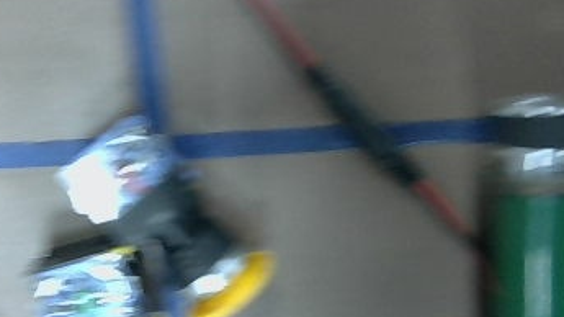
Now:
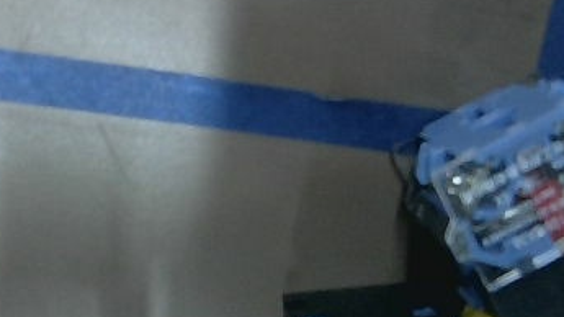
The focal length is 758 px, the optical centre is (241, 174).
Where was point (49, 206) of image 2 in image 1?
out of view
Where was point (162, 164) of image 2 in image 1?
out of view
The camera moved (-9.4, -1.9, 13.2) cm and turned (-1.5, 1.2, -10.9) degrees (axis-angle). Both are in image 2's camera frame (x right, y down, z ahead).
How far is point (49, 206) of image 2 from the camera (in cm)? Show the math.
Match in image 1: out of view, so can't triangulate
Depth by eye ≈ 15.4 cm
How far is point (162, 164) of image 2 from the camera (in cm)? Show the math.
Match in image 1: out of view, so can't triangulate
Depth by eye ≈ 15.3 cm
